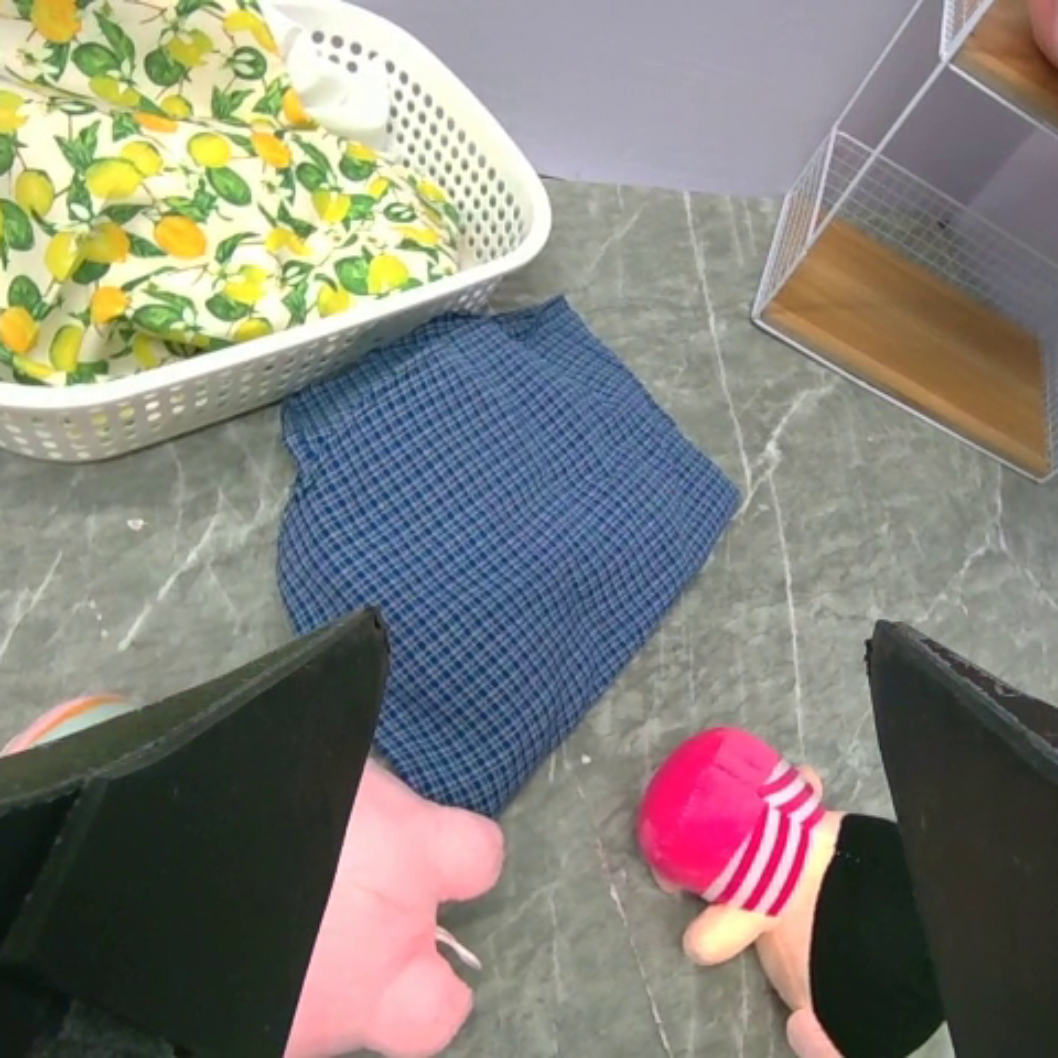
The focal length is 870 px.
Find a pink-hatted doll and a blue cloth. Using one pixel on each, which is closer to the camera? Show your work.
Pink-hatted doll: at (799, 880), depth ~ 40.7 cm
Blue cloth: at (499, 494), depth ~ 46.4 cm
Comparison: 40.7 < 46.4
Answer: pink-hatted doll
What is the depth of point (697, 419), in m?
0.622
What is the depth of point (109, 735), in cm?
9.1
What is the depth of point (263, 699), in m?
0.105
